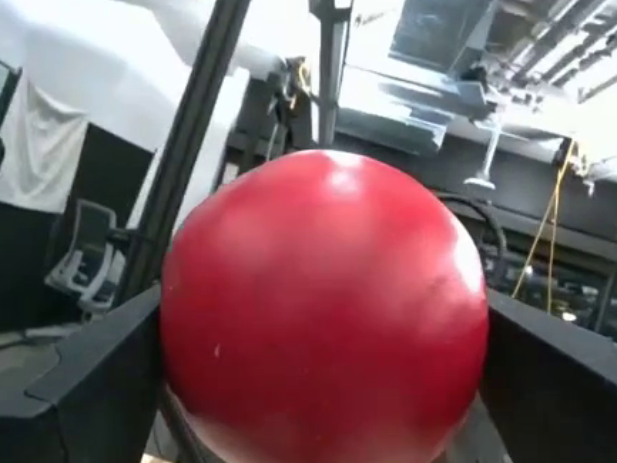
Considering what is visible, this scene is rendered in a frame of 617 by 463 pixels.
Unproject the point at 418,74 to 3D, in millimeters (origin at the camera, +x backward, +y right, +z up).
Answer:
(-3432, 795, 1144)

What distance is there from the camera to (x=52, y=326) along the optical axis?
3572 mm

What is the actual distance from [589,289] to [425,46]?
9.879 ft

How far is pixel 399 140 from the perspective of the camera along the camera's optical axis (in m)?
4.185

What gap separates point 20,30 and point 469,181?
12.366ft

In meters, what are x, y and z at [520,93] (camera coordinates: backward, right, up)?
(-3.404, 1.518, 0.992)

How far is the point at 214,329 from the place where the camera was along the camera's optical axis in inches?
2.93

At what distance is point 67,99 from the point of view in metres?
3.187

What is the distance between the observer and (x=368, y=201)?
79mm

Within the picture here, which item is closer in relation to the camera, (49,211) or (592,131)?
(49,211)

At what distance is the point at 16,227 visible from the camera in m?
2.948

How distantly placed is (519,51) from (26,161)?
332.3cm

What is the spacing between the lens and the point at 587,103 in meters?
3.362

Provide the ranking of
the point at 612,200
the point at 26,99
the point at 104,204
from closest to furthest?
1. the point at 26,99
2. the point at 104,204
3. the point at 612,200

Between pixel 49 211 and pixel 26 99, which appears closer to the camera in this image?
pixel 26 99

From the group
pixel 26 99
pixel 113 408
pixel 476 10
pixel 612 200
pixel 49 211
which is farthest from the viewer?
pixel 612 200

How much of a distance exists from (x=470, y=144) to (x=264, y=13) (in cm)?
230.6

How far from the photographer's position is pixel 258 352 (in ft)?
0.237

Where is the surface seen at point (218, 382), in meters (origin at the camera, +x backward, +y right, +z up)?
(-0.074, -0.015, -0.024)

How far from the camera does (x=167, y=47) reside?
3.955 meters

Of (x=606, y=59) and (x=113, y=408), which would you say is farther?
(x=606, y=59)

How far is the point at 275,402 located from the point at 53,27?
12.089 feet

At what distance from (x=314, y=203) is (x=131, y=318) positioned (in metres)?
0.040
